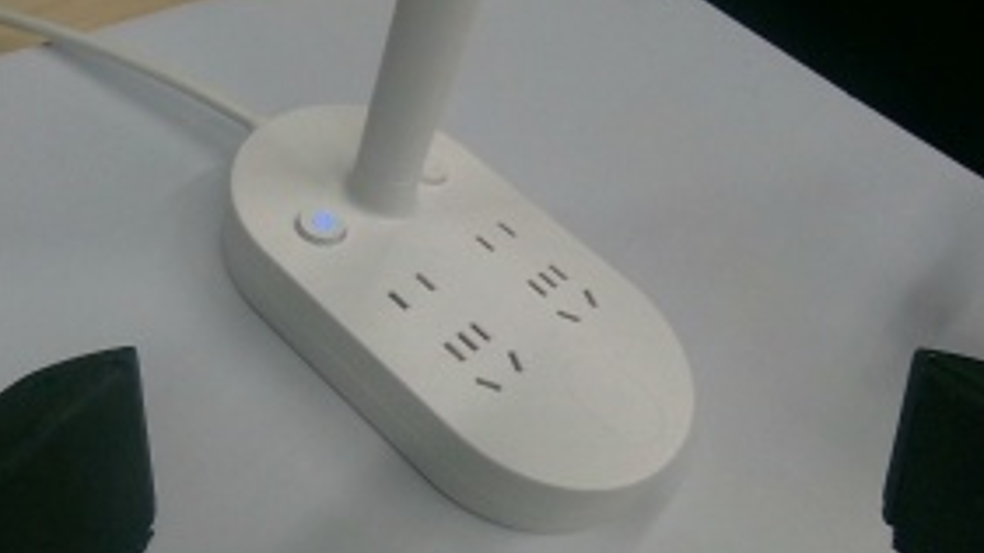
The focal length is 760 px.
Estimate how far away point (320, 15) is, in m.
0.375
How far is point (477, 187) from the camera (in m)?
0.280
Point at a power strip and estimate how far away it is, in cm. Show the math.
Position in the image: (460, 316)
Edge pixels: (266, 126), (641, 488)
Apparent size = √((641 - 266)² + (488 - 126)²) = 521 px
Real size ≈ 17.4 cm
Distance = focal length · real size / apparent size = 760 · 17.4 / 521 = 25.4 cm
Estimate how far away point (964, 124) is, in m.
0.568
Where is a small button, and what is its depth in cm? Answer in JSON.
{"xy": [320, 225], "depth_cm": 24.3}
